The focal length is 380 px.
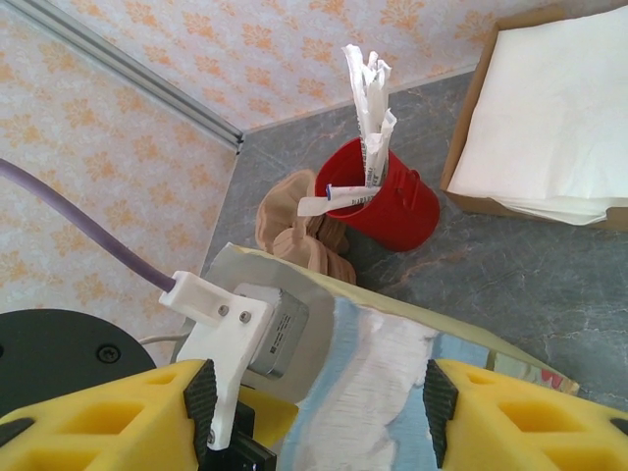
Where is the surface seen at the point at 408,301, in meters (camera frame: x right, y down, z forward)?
(0.103, 0.079, 0.436)

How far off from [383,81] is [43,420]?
289 mm

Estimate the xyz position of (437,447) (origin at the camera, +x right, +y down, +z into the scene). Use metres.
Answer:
(0.027, 0.049, 0.087)

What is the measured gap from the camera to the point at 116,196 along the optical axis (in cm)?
71.9

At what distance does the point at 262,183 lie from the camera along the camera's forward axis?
0.721 m

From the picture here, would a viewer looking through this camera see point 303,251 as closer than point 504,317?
No

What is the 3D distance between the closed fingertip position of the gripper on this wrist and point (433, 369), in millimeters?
27

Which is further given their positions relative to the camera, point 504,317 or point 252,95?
point 252,95

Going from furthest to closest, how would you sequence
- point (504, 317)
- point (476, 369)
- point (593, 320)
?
point (504, 317) → point (593, 320) → point (476, 369)

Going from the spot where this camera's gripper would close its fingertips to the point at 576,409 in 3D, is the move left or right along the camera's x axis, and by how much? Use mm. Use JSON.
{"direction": "right", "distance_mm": 44}

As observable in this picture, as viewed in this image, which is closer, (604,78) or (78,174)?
(604,78)

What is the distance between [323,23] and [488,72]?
0.762ft

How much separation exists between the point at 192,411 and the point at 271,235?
0.421m

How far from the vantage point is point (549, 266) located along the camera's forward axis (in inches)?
13.90

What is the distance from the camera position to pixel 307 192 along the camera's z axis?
0.480 metres

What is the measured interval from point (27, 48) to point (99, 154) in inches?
7.46

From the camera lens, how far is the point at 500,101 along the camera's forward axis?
39.5 centimetres

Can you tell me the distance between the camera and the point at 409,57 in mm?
533

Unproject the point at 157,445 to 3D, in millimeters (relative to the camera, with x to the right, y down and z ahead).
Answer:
(-27, 36, 64)

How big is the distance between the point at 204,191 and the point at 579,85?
0.704 metres

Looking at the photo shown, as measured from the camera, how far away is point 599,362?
30.6 centimetres

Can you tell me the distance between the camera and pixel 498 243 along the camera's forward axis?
0.392m

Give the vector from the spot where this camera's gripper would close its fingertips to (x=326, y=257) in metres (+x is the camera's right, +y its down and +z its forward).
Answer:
(0.008, -0.008, 0.316)

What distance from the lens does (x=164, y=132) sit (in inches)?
30.91

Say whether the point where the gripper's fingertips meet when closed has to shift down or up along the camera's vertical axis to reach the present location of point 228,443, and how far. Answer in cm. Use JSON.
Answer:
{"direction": "down", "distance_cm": 5.9}

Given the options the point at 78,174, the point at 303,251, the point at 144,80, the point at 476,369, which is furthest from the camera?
the point at 144,80

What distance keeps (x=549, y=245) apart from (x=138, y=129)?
0.722 m
